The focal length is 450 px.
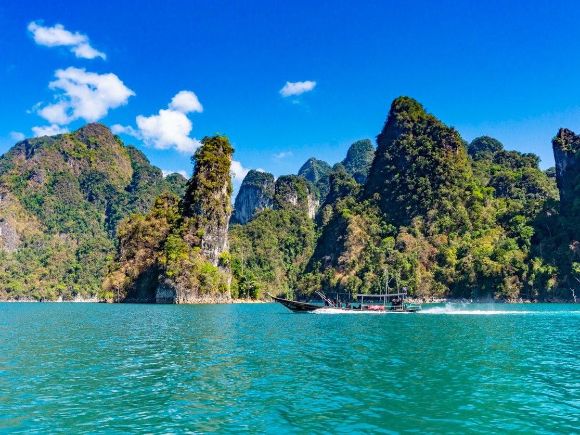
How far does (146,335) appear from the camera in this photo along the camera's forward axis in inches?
1182

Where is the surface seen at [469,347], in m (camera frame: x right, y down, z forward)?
(9.44, 6.85, 23.53)

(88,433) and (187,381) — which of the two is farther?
(187,381)

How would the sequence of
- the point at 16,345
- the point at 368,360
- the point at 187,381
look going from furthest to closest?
the point at 16,345, the point at 368,360, the point at 187,381

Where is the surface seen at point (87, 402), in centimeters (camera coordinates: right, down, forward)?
(-584, 537, 1320)

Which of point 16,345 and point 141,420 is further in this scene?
point 16,345

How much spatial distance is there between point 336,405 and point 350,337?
53.7 ft

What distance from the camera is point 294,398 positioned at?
44.6ft

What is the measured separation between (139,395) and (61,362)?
7.50 metres

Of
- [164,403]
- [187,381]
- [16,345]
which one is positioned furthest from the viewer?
[16,345]

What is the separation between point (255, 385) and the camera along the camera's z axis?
15.4 m

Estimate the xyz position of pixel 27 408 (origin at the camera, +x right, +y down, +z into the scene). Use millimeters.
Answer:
(-7183, 5253, 12576)

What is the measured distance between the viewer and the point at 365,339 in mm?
27681

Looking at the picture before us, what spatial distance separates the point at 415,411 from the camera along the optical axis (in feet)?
39.9

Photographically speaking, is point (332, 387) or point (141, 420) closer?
point (141, 420)

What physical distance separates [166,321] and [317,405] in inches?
1285

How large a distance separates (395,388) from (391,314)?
4173 centimetres

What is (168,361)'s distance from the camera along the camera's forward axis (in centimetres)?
1990

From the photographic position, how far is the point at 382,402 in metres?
13.1

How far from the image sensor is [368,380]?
52.1ft

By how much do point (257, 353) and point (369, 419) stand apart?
11.3 meters

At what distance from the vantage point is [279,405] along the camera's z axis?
13.0 meters

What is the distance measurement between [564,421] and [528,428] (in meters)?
1.17
